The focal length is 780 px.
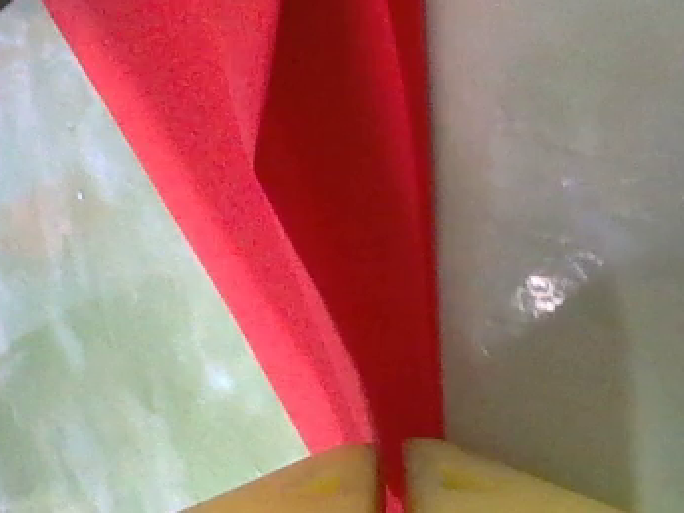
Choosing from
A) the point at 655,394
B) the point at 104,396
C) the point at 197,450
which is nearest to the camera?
the point at 655,394

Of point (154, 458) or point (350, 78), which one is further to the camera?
point (154, 458)

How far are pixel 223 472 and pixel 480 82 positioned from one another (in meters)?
0.089

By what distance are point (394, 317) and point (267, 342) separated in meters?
0.029

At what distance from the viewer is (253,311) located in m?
0.115

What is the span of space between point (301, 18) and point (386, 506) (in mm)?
58

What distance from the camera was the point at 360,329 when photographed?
0.318ft

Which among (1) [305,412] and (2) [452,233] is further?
(1) [305,412]

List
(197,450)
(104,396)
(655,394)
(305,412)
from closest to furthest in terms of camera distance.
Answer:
(655,394) → (305,412) → (197,450) → (104,396)

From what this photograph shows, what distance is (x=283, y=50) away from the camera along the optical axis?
9.2 centimetres

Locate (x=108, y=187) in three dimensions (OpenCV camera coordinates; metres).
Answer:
(-0.043, -0.013, 0.144)

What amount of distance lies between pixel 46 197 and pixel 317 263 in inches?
3.61

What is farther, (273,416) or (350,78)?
(273,416)

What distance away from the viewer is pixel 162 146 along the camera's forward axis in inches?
4.75

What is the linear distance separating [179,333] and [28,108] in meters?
0.064

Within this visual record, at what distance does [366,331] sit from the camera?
0.096 metres

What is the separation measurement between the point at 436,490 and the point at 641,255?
3.1 centimetres

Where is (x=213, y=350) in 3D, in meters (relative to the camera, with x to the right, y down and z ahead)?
(-0.021, 0.015, 0.130)

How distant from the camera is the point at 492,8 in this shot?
7.3cm

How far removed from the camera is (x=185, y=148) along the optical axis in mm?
116

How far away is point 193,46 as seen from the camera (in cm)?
10.6

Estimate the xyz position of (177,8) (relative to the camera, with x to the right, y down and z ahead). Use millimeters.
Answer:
(-23, -35, 106)

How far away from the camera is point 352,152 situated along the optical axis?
89 mm
